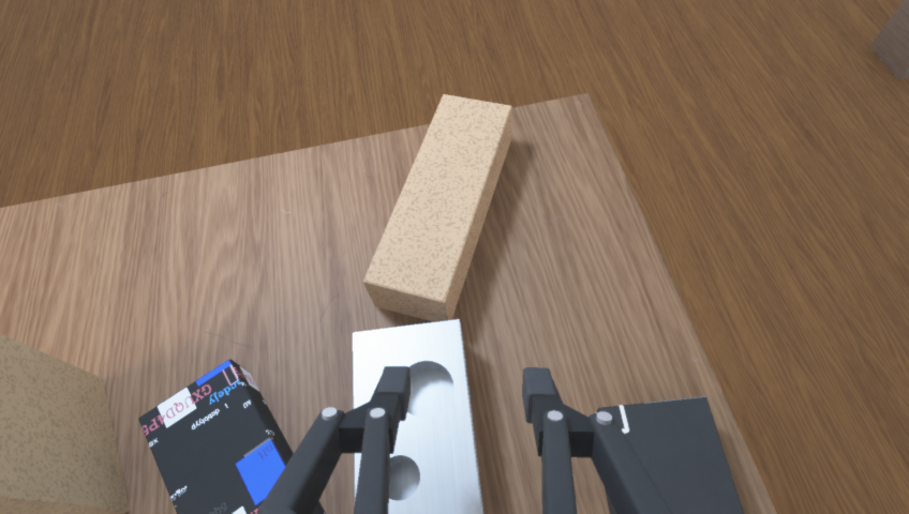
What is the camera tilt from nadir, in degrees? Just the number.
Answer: 29
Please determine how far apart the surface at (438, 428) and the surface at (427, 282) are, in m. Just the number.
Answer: 0.076
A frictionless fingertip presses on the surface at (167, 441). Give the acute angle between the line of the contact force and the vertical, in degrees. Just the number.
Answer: 0
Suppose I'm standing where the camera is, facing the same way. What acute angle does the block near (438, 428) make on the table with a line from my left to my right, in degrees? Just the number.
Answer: 84
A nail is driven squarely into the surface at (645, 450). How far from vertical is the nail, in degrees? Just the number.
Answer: 0
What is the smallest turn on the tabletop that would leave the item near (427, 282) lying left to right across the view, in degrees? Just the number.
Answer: 73
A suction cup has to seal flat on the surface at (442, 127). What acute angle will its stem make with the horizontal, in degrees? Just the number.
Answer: 90
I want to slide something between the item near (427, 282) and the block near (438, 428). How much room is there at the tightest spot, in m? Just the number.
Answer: 0.010
